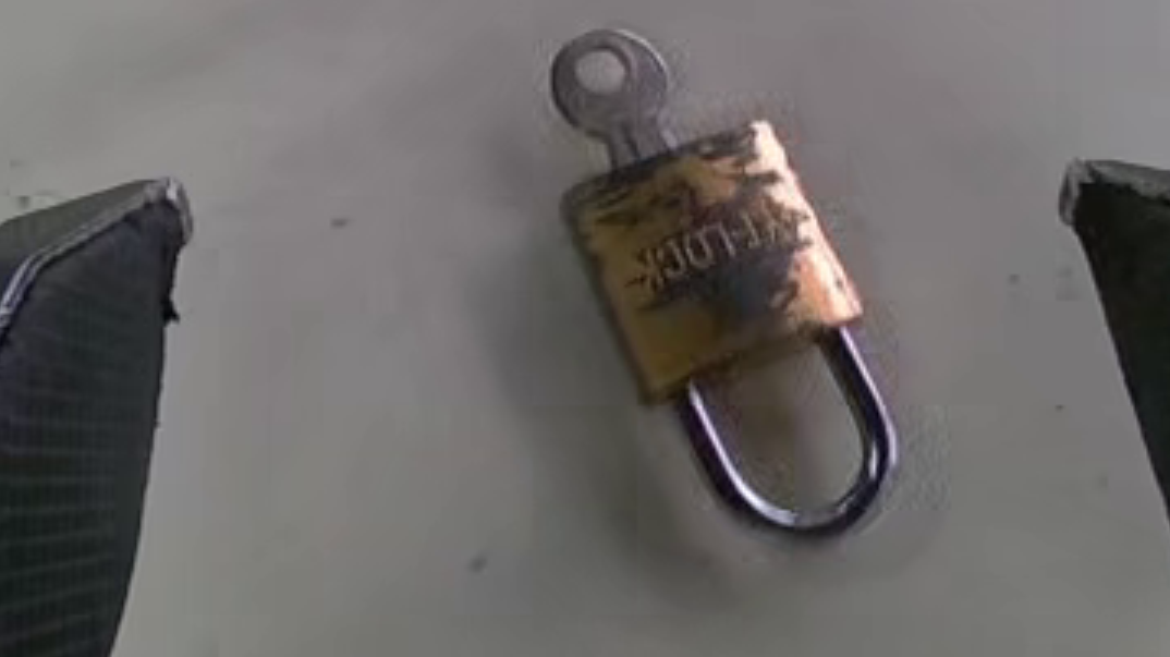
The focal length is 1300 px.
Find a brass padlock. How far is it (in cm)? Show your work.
Position in the image: (710, 259)
Opposite edges: (610, 30), (834, 535)
Apparent size = sqrt((834 - 610)**2 + (535 - 30)**2) = 552 px
Physical size ~ 5.2 cm
Distance = focal length * physical size / apparent size = 1300 * 5.2 / 552 = 12.2 cm
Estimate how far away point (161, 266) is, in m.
0.10
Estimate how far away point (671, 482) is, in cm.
11.2
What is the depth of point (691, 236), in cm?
11.6
